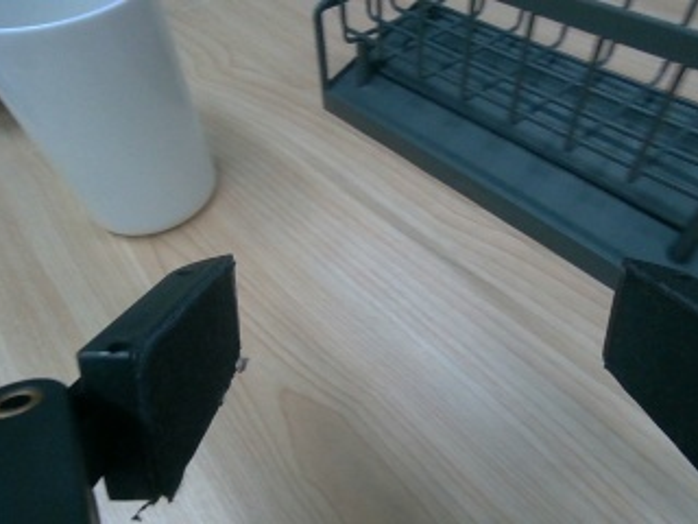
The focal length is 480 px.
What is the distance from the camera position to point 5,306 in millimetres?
215

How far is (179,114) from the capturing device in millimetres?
209

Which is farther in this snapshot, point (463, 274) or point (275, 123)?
point (275, 123)

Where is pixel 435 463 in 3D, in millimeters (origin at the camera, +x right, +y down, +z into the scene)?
(29, 68, 157)

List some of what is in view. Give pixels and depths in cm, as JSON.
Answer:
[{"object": "basket", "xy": [677, 42], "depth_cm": 13.1}, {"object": "cup", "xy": [92, 108], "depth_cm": 18.2}]

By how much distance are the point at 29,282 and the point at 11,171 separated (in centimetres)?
9.5

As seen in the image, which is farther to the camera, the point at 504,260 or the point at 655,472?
the point at 504,260

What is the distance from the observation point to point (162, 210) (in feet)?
0.742

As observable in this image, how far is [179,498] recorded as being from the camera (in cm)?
15.7

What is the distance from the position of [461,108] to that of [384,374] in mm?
150

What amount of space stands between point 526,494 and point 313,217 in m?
0.151

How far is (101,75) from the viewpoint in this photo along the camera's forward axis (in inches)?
6.91

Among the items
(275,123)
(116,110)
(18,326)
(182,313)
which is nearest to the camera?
(182,313)

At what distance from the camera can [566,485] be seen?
14.9cm

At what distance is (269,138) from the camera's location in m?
0.283

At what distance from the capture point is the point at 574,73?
0.787 ft

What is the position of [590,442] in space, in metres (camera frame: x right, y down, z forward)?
(0.083, 0.062, 0.157)
